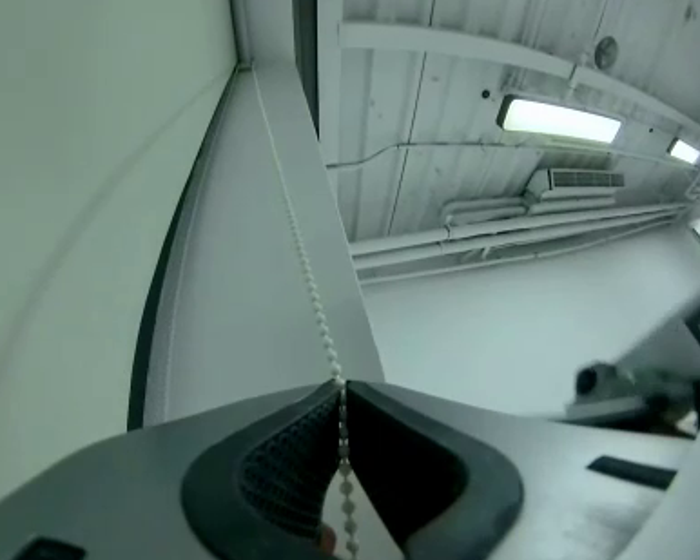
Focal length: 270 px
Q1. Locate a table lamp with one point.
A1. Table lamp not found

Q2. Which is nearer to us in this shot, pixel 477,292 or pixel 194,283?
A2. Pixel 194,283

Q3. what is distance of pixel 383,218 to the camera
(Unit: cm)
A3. 211 centimetres

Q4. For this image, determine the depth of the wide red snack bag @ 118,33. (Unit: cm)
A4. Not in the image

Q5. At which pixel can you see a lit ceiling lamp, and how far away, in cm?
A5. 561,118, 125 centimetres

